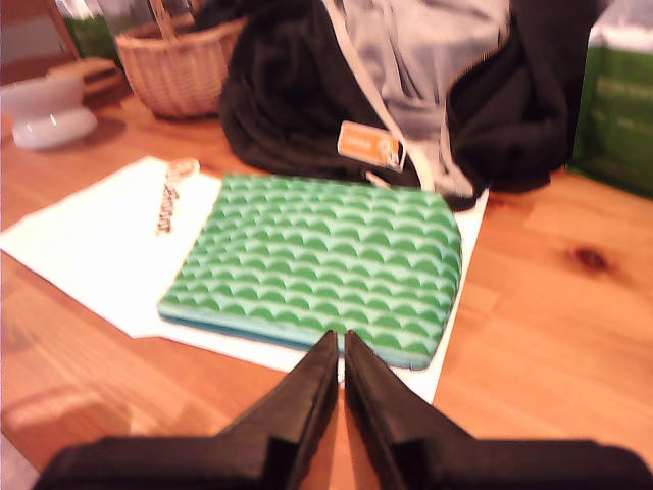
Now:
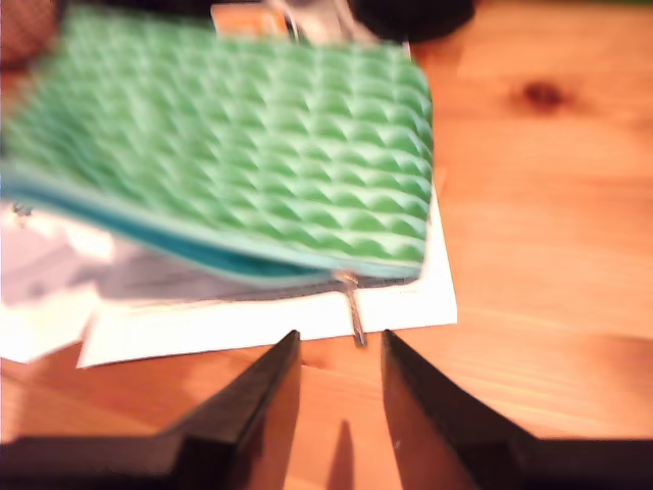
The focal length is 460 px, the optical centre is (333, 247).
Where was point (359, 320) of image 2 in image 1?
hidden
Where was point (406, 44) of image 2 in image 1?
[486, 191]
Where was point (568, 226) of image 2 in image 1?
[588, 364]
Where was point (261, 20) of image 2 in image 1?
[379, 143]
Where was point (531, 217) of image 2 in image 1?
[560, 350]
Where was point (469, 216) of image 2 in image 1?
[511, 335]
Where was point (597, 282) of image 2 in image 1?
[600, 412]
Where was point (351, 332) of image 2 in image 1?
hidden
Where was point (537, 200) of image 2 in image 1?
[567, 338]
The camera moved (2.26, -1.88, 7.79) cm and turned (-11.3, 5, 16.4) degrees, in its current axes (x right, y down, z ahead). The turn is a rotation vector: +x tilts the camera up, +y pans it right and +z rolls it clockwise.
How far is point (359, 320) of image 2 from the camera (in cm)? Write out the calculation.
In image 1: hidden, so can't triangulate
Depth ≈ 22.9 cm
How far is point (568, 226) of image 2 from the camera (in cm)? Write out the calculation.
In image 1: (588, 364)
Lens distortion: small
With the camera's turn undone = (588, 364) rotated by (11.3, -5, -16.4) degrees = (543, 203)
Disparity in x = 543 − 568 = -25 px
Pixels from centre = 543 − 333 = 210 px
Depth = (focal length × move right − pixels from centre × move ahead) ÷ disparity = (460 × 2.26 − 210 × 7.79) ÷ (-25) = (1039.6 − 1635.9) ÷ (-25) = -596.3 ÷ (-25) = 23.9 cm
